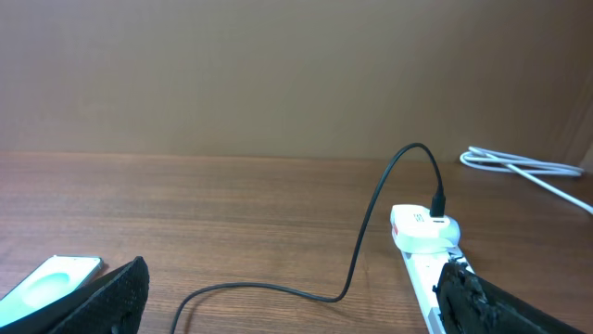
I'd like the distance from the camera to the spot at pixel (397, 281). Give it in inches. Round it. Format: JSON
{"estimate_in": 13}
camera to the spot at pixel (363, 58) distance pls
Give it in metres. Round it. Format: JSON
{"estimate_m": 0.55}
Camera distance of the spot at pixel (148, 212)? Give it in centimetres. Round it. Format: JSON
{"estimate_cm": 46}
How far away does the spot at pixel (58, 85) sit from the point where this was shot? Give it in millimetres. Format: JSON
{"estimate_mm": 606}
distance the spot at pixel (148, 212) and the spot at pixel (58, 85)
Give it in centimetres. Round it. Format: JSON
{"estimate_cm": 38}
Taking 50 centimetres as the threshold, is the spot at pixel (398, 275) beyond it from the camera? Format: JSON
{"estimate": false}
